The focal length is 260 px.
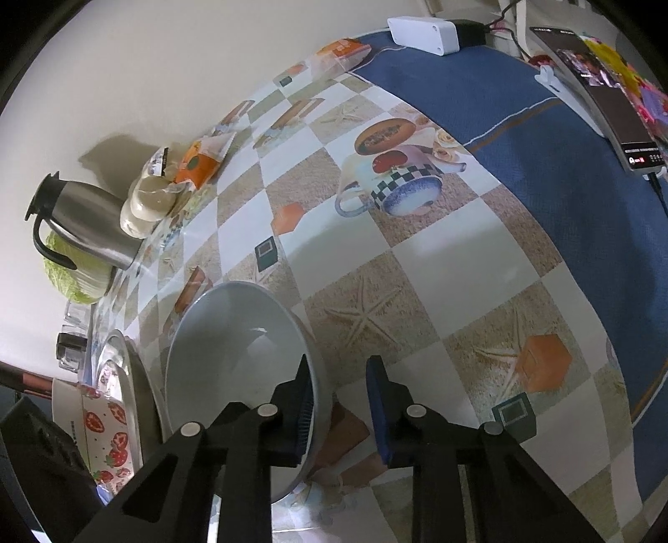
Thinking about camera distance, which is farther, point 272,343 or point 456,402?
point 272,343

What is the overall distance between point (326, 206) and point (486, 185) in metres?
0.114

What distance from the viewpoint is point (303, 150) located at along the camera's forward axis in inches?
8.56

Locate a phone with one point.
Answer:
[605,96]

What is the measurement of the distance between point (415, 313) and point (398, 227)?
56mm

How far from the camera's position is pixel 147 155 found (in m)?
0.351

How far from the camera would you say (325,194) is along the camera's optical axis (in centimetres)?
18.6

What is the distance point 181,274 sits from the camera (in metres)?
0.255

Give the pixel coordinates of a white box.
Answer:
[422, 29]

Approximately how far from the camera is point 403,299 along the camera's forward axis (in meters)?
0.139

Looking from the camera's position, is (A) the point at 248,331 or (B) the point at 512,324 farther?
(A) the point at 248,331

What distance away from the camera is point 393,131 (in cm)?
17.6

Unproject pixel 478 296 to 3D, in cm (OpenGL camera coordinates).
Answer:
(7.4, -0.1, -12.1)

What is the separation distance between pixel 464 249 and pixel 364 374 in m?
0.090

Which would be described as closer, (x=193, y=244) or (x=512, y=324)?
(x=512, y=324)

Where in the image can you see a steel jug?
[87, 221]

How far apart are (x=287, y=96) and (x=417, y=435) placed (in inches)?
16.14

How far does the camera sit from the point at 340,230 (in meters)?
0.171

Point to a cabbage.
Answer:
(70, 280)

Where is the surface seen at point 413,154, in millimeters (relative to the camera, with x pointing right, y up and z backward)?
(55, 103, -162)

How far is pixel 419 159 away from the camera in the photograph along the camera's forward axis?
0.521 feet
